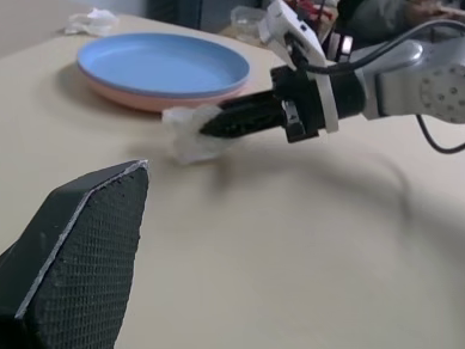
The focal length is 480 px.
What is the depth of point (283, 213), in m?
0.37
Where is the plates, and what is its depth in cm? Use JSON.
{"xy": [164, 67], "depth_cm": 58.1}
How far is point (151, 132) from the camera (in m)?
0.45
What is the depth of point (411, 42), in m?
0.40
